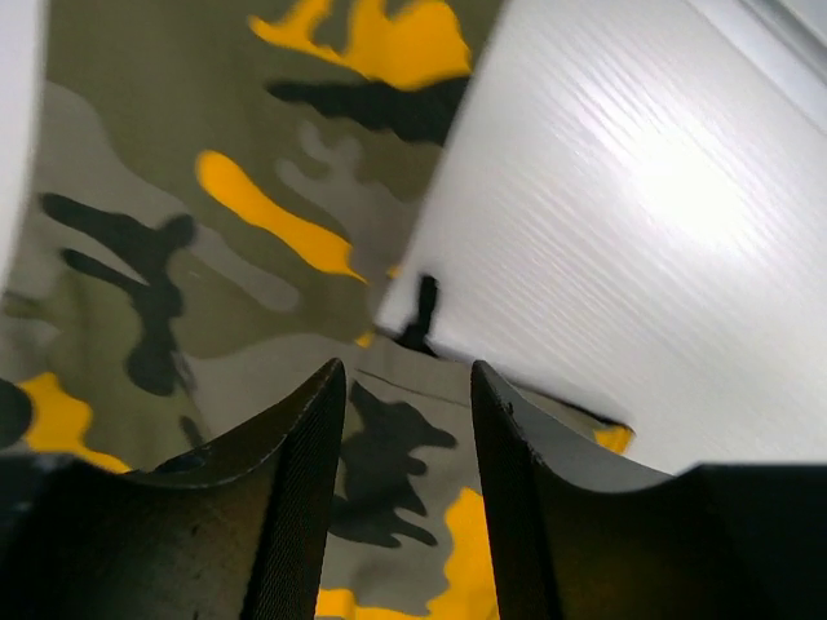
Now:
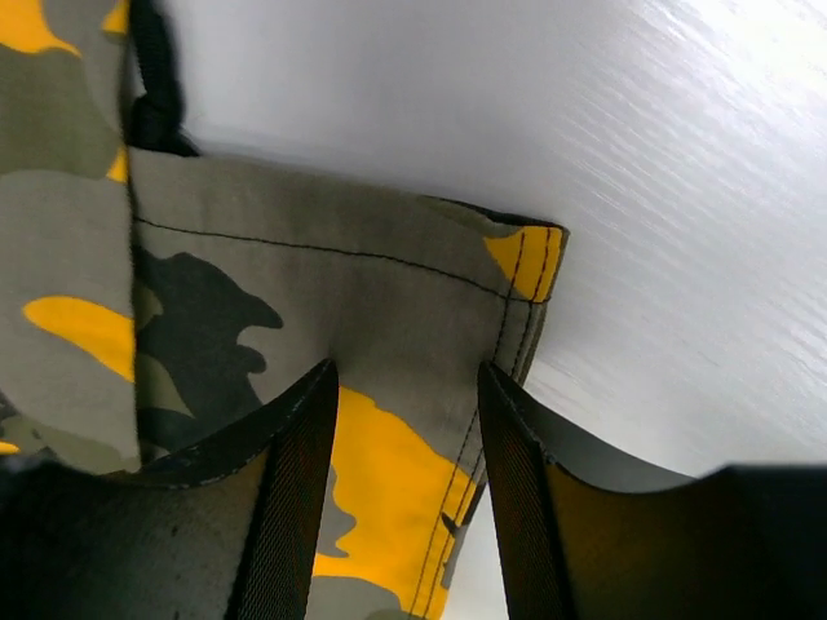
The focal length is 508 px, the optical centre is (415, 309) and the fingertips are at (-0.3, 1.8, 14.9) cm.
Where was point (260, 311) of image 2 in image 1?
[442, 438]
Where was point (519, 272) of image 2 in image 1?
[605, 444]
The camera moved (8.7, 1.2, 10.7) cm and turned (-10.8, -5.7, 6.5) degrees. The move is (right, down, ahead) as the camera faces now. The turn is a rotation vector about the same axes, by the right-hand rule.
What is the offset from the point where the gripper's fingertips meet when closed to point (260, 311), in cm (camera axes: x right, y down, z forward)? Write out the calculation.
Same point in image 1: (442, 438)
Lens distortion: small
With the camera's turn undone = (442, 438) rotated by (10.8, 5.7, -6.5) degrees = (501, 334)
Disparity in x = 501 - 260 = 241 px
Pixels from centre = 501 - 415 = 86 px
Depth = (focal length * move right - pixels from centre * move ahead) / disparity = (508 * 8.7 - 86 * 10.7) / 241 = (4419.6 - 920.2) / 241 = 3499.4 / 241 = 14.5 cm
Right of the camera = (x - centre x) * depth / focal length = (260 - 415) * 14.5 / 508 = -4.4 cm
Down from the camera = (y - centre y) * depth / focal length = (311 - 309) * 14.5 / 508 = 0.1 cm
From the fingertips = (right, down, depth) - fingertips = (-4.4, 0.1, 14.5) - (-0.3, 1.8, 14.9) = (-4.1, -1.7, -0.4) cm
Between the fingers? maybe
